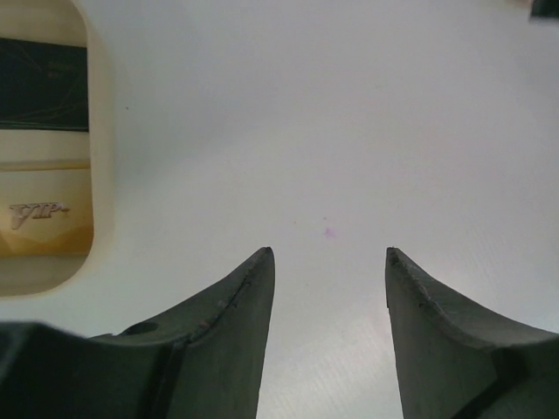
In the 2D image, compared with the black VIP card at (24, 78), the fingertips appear lower.
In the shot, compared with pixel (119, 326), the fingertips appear higher.
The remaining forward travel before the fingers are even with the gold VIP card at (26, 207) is 3.0 in.
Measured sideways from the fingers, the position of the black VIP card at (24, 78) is 7.8 in to the left.
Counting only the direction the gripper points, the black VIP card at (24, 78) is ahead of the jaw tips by 5.5 in.
